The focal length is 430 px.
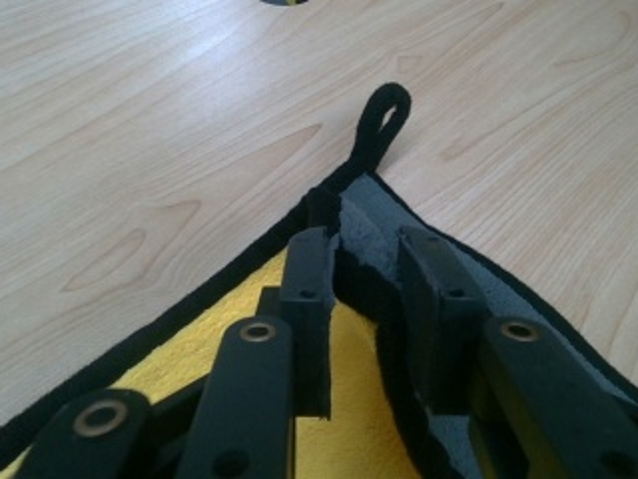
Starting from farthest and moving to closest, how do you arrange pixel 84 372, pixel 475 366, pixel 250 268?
pixel 250 268 > pixel 84 372 > pixel 475 366

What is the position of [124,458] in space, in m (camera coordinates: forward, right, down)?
(0.051, -0.023, 0.026)

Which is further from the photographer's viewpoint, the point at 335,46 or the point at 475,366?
the point at 335,46

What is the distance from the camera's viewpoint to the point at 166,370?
147 mm

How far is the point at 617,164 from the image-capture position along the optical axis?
0.228 meters

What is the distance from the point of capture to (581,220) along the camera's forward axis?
20.7 cm

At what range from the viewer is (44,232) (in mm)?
169

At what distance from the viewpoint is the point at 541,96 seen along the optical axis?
0.247 m

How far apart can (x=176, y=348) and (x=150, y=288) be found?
26 millimetres

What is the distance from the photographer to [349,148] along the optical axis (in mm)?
210

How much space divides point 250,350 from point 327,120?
16.9 centimetres

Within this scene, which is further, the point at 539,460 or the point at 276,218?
the point at 276,218

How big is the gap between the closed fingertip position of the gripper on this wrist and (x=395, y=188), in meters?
0.097

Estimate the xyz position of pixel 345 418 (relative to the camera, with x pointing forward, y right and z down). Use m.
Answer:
(0.142, 0.009, 0.059)

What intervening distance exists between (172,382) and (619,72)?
12.09 inches

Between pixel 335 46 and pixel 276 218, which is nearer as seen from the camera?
pixel 276 218

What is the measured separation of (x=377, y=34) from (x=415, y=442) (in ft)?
0.724

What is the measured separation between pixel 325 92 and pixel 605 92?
171 mm

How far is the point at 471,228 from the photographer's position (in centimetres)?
19.6

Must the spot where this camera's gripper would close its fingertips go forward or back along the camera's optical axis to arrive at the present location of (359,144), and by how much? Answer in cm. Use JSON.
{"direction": "forward", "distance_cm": 7.2}

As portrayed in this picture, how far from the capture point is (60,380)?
145 millimetres

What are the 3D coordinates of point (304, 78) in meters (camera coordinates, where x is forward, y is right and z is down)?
(0.229, -0.008, -0.085)

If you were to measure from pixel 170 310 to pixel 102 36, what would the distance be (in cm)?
15.8

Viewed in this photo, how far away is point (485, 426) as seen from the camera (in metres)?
0.069

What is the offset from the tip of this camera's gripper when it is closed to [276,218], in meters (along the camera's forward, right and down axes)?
(0.072, -0.028, -0.016)

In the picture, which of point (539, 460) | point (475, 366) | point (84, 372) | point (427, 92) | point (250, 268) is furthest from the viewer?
point (427, 92)

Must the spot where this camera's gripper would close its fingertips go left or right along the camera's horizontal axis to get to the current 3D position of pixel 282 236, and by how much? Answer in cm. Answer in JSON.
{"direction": "left", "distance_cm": 2.5}
